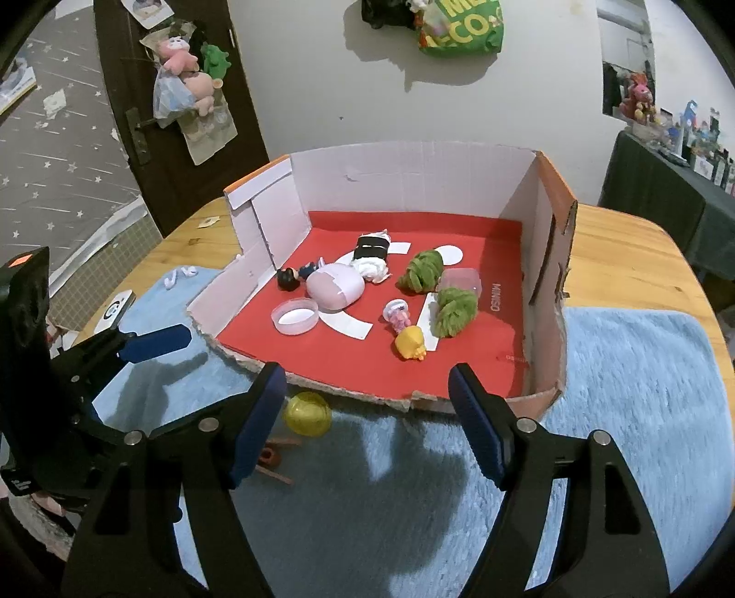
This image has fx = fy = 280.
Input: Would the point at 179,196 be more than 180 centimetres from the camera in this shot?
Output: No
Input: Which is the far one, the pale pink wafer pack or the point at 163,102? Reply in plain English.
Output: I can't see the pale pink wafer pack here.
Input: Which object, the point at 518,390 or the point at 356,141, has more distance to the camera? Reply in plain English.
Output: The point at 356,141 sits farther back.
